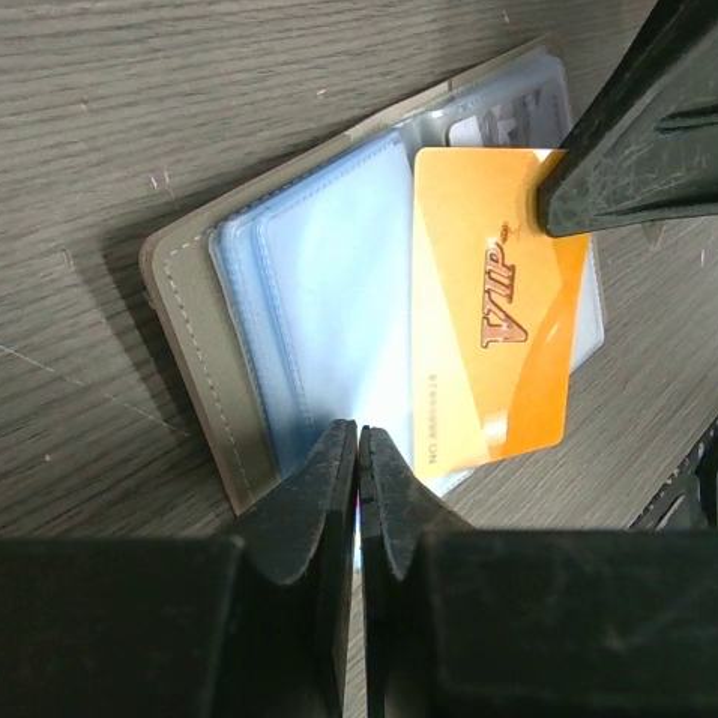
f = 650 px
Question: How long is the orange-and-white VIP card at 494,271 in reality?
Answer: 84 mm.

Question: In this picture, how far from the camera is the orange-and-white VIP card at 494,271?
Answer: 170 mm.

